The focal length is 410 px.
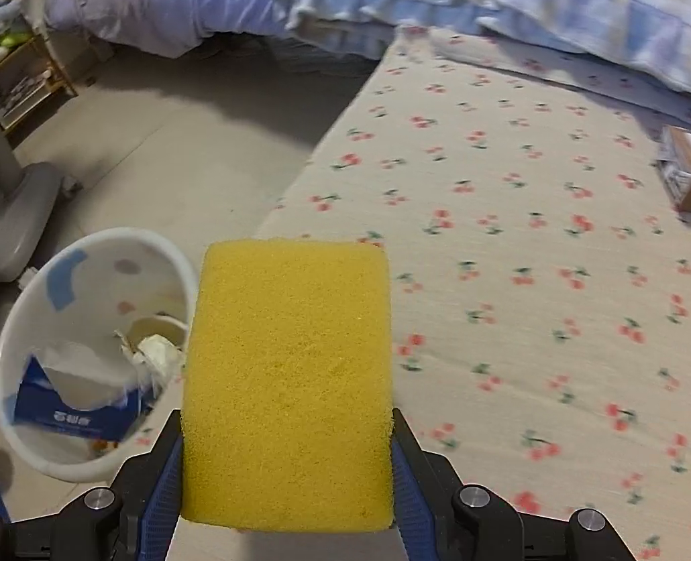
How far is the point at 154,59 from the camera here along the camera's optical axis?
1.189 m

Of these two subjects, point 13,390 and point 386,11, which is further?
point 386,11

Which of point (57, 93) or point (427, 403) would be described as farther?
point (57, 93)

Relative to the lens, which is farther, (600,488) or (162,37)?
(162,37)

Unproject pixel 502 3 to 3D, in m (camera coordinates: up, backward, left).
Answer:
(0.225, -0.265, -0.135)

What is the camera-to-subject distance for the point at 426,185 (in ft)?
0.796

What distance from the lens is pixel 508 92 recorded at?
0.284 m

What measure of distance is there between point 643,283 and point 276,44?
90.6cm

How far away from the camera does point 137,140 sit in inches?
35.59

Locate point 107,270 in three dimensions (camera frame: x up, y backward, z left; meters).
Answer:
(0.011, -0.301, 0.194)

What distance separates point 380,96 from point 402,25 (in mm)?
108

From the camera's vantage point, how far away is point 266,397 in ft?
0.339

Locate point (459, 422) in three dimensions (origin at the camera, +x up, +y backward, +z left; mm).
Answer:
(-61, -170, -52)

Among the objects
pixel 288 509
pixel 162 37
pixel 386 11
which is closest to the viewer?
pixel 288 509

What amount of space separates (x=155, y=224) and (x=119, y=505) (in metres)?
0.741

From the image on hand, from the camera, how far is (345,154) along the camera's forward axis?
0.267 meters

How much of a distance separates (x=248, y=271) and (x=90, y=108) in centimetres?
141.1

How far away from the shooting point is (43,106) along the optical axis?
4.041ft

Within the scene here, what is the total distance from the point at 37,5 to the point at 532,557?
6.284 feet

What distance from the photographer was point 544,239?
21.2cm

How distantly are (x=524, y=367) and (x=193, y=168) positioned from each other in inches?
30.35

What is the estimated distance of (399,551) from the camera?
14.4cm

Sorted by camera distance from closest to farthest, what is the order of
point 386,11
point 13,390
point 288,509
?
point 288,509 < point 13,390 < point 386,11
